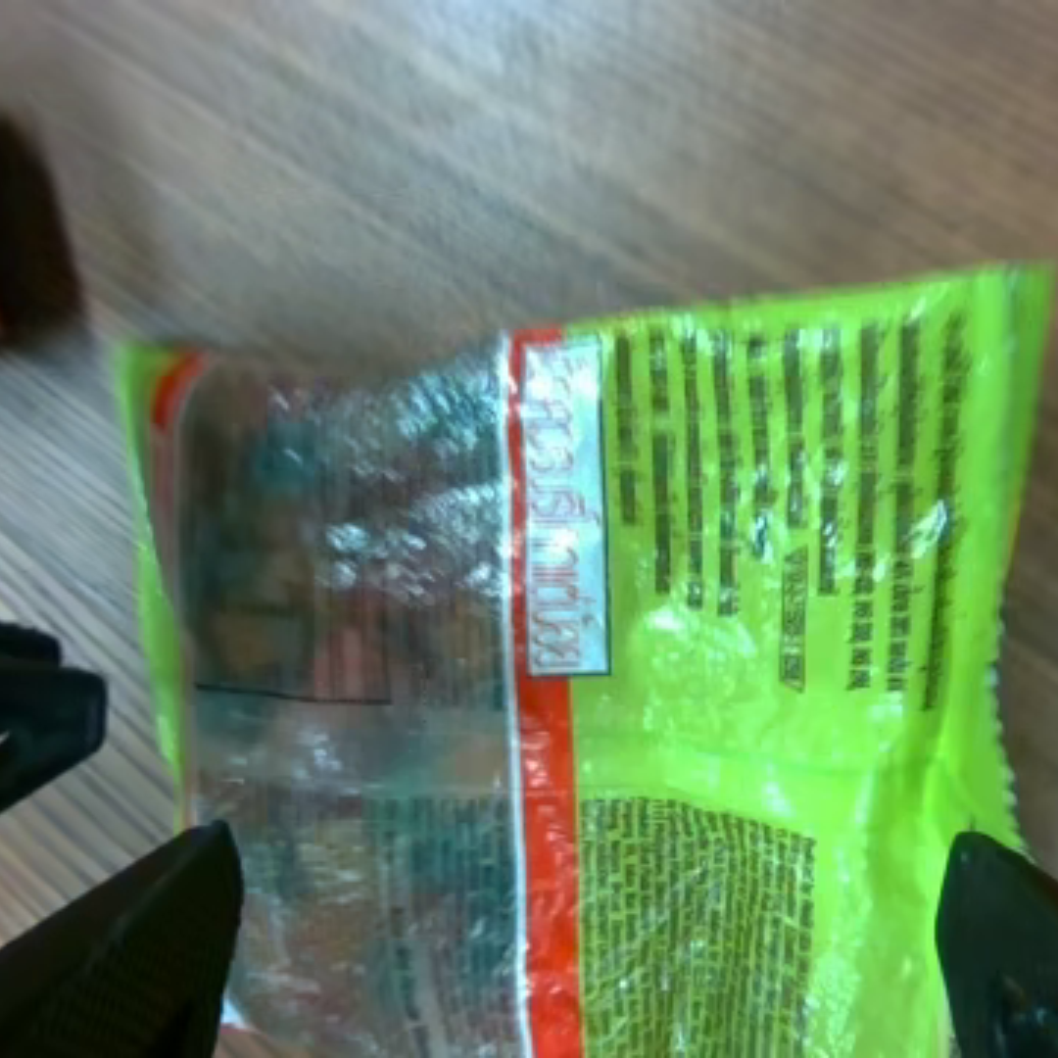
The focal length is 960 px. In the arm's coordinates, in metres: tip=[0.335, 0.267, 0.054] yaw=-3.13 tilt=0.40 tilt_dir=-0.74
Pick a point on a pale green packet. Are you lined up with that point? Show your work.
Pale green packet: at (574, 586)
Where the gripper would land: (686, 713)
Error right in the picture ≈ -0.017 m
Error up in the picture ≈ 0.017 m
Picture right, in the arm's axes = (cos(yaw), sin(yaw)) = (cos(-3.13), sin(-3.13)) = (-1.000, -0.012)
Picture up, in the arm's axes = (-sin(yaw), cos(yaw)) = (0.012, -1.000)
Move = error right · picture right + error up · picture up = -0.017 · (-1.000, -0.012) + 0.017 · (0.012, -1.000) = (0.017, -0.017) m
Goal = tip + move = (0.335, 0.267) + (0.017, -0.017) = (0.352, 0.250) m
Distance to move = √(0.017² + (-0.017)²) = 0.024 m
Lined up (within 0.02 m)? 0.024 ≥ 0.02, so no
